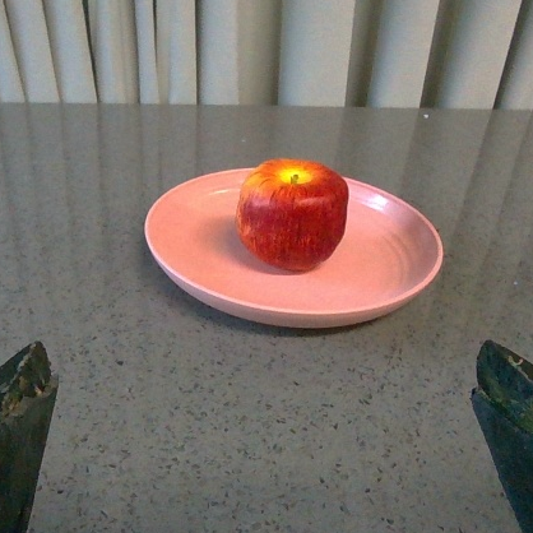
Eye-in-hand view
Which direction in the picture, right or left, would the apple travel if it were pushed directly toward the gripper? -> Left.
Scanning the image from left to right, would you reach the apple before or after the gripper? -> After.
